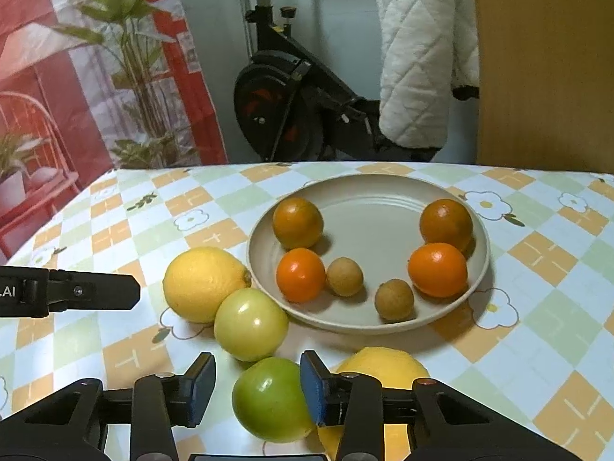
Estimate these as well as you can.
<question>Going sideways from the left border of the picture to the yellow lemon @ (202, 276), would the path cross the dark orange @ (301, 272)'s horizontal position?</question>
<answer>no</answer>
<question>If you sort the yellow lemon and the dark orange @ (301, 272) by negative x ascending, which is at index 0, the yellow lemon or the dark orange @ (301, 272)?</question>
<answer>the dark orange</answer>
